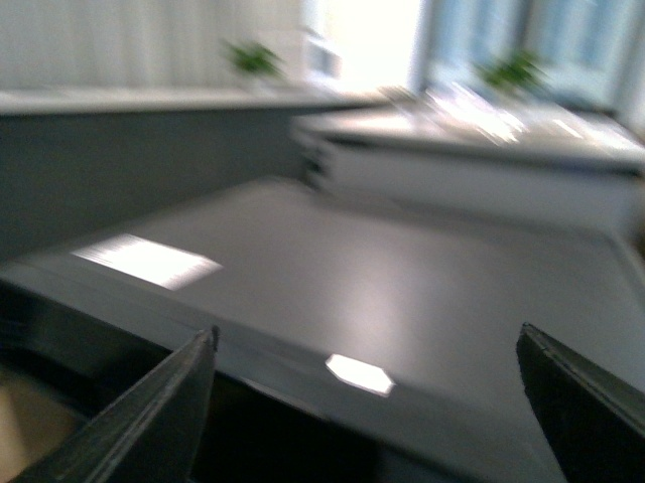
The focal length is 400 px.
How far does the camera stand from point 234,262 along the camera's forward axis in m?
0.476

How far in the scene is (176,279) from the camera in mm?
422

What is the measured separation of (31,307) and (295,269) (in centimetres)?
26.5

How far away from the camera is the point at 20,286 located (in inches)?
15.32

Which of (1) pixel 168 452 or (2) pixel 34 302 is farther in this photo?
(2) pixel 34 302

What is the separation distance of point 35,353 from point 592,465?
459mm

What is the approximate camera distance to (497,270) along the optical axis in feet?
1.639

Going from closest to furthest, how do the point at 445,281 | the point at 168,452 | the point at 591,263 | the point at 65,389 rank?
the point at 168,452
the point at 65,389
the point at 445,281
the point at 591,263

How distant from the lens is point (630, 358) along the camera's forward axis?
33.5cm

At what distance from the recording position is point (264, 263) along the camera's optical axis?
47.9 cm

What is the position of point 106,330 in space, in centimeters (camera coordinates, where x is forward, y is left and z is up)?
(33.7, 18.3, -7.1)

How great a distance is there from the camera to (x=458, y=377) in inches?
11.91

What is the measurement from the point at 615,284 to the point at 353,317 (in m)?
0.335

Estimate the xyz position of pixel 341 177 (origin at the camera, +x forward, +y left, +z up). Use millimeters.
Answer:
(812, -37, 139)

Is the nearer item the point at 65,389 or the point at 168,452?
the point at 168,452

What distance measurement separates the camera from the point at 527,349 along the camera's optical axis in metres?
0.095

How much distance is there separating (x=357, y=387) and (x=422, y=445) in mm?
60

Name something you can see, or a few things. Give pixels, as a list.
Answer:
- long pale counter [474, 170]
- bright window [368, 36]
